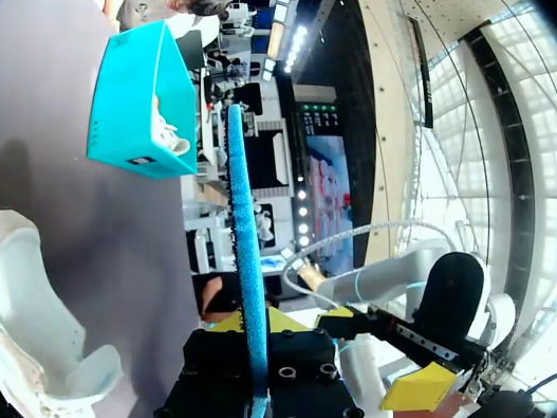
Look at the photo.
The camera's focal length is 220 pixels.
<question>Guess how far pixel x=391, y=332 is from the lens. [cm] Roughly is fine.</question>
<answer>17</answer>
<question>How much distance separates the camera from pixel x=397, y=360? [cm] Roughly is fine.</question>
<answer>154</answer>
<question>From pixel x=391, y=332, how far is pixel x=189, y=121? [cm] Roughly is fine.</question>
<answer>74</answer>
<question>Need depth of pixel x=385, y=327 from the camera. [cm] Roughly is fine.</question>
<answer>18</answer>
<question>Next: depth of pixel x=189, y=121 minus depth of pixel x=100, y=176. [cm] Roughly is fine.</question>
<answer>32</answer>
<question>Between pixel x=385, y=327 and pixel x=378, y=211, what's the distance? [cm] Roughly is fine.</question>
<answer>599</answer>
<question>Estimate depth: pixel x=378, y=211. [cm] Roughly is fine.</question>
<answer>558</answer>
